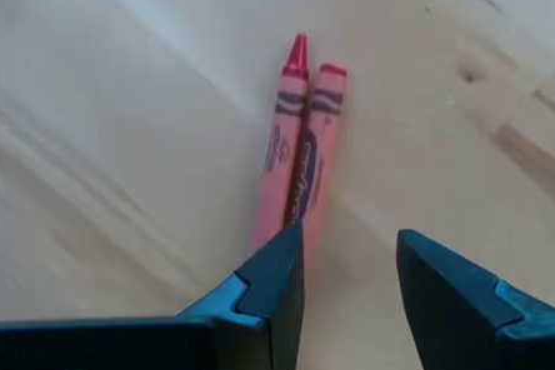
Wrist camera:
(1) How big is the sideways gap from the hand to the red crayon at column 319, row 138, and which way, in millimetres?
Solution: Left: 12 millimeters
(2) in gripper-cam coordinates, is the red crayon at column 319, row 138 an up move or a down move?
Solution: Up
